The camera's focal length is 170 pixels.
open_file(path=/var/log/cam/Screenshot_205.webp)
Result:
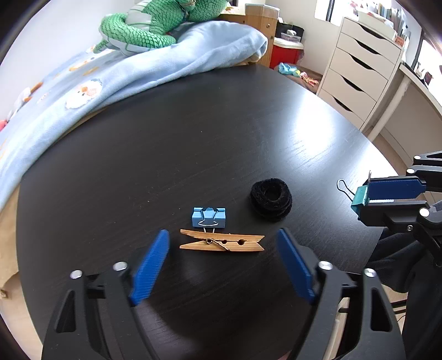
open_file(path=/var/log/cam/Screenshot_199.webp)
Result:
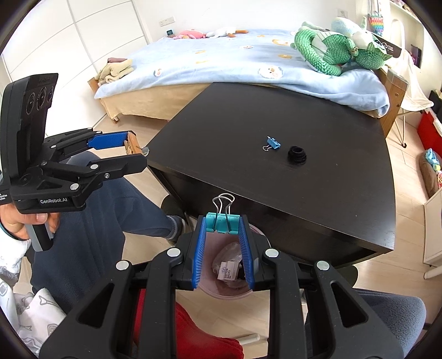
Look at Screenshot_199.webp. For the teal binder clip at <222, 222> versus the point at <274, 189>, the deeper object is the point at <274, 189>.
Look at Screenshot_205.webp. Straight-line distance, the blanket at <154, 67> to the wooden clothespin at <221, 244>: 0.31 meters.
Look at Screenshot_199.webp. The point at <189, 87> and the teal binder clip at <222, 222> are 0.68 meters apart.
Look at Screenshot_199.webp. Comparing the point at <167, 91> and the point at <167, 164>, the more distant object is the point at <167, 91>.
